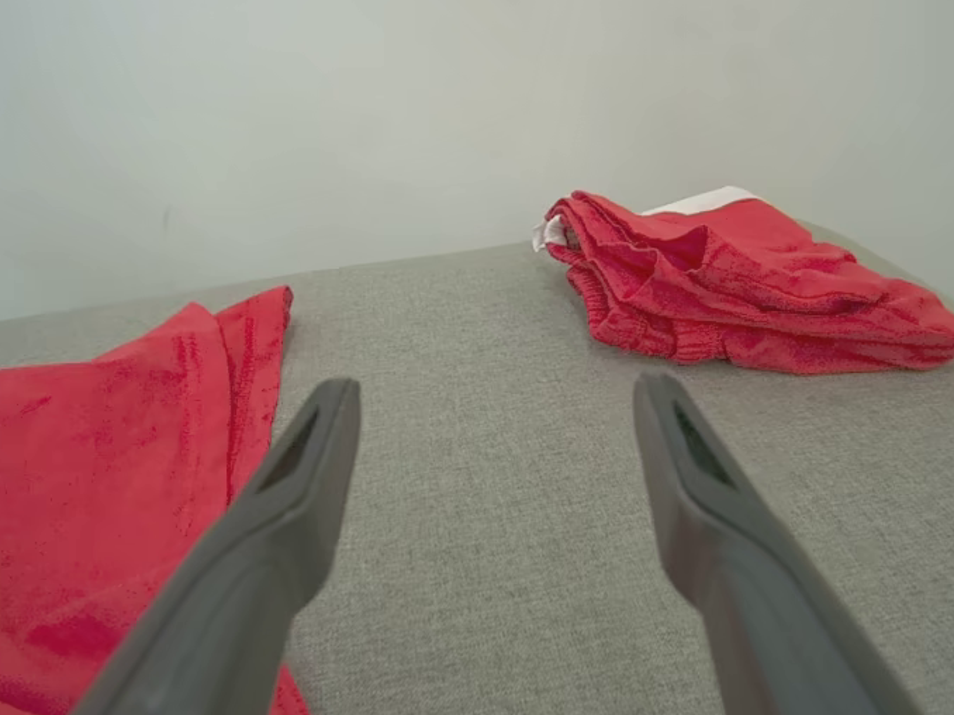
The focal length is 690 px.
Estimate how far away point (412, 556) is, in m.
0.220
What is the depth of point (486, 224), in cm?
59.9
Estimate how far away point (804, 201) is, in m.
0.643
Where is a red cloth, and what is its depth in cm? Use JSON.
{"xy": [709, 285], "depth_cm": 27.2}
